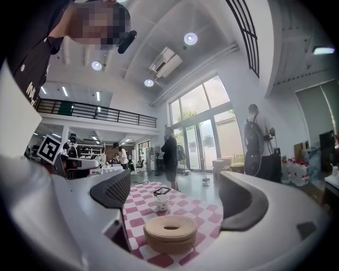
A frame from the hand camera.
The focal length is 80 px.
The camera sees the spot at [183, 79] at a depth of 3.68 m.
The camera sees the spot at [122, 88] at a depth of 4.51 m.
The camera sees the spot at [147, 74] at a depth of 4.33 m.
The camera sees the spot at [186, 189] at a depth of 2.05 m.
